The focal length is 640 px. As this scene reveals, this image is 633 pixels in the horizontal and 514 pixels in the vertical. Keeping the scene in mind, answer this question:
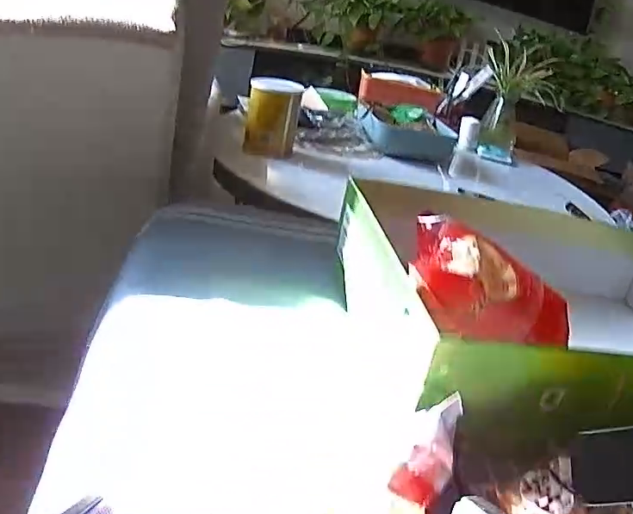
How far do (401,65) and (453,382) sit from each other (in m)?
2.300

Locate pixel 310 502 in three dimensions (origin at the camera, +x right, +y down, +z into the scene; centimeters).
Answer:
(-0.2, 9.0, 22.5)

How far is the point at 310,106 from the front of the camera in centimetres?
123.7

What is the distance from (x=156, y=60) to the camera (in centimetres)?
46.4

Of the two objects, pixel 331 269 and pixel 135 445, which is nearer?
pixel 135 445

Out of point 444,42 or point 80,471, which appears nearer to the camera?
point 80,471

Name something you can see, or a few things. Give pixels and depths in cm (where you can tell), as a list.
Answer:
- yellow can (273, 116): 98.2 cm
- white round table (365, 167)
- green box (606, 386): 28.6 cm
- red snack bag (486, 287): 30.8 cm

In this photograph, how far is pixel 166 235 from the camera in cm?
46.1

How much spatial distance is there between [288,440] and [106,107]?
32.7 centimetres

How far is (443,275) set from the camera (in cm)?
30.2

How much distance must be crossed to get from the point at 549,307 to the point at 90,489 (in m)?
0.247

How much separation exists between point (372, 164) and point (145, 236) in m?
0.662

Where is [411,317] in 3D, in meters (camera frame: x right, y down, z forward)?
(0.044, 0.027, 0.294)

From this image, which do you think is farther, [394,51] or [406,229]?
[394,51]

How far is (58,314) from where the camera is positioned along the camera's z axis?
706mm

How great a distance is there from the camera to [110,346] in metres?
0.325

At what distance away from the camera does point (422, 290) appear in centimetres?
29.9

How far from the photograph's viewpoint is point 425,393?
0.894 feet
